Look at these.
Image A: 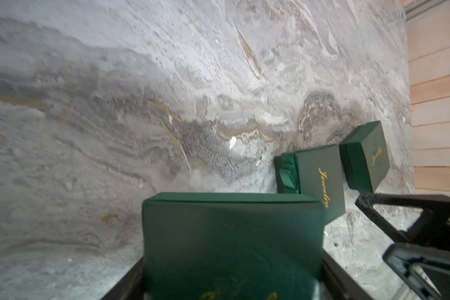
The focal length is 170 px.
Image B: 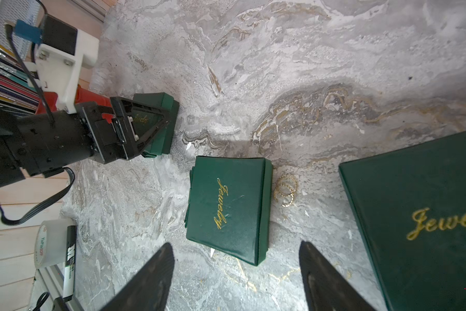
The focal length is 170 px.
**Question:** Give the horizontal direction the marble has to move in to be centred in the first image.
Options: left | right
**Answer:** right

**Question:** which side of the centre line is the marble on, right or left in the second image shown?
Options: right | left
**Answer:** right

